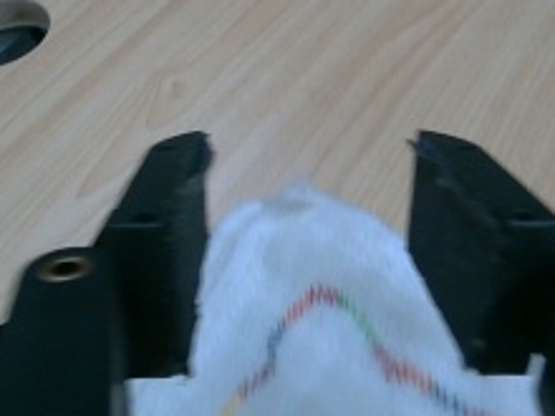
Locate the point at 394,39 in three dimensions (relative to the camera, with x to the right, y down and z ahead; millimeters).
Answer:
(53, -76, 245)

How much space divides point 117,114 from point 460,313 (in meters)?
0.175

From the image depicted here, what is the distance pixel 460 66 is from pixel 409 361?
0.132 metres

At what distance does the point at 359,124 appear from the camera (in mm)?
219

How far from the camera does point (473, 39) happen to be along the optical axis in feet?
0.801

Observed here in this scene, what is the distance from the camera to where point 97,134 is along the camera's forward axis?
22.0cm

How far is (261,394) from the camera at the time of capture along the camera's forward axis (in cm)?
16.5

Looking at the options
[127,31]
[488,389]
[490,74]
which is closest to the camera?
[488,389]

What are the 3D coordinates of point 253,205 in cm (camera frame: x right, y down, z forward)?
(-0.9, -0.1, 20.0)

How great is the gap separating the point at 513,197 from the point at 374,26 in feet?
0.612

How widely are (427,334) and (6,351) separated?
13.8 centimetres

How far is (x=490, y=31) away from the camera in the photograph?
246 millimetres

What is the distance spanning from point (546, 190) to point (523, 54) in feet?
0.238

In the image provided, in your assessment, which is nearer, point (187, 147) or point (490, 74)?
point (187, 147)

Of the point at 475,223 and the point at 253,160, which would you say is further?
the point at 253,160

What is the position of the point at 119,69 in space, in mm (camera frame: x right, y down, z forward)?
(-70, -62, 240)

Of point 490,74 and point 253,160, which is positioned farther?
point 490,74

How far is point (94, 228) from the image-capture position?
197 mm

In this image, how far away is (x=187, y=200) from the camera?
0.299 ft

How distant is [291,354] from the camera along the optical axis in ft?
0.560

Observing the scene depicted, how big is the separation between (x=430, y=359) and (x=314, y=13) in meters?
0.166

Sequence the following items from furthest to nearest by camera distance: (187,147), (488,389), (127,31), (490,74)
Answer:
(127,31), (490,74), (488,389), (187,147)

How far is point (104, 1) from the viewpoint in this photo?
10.46 inches
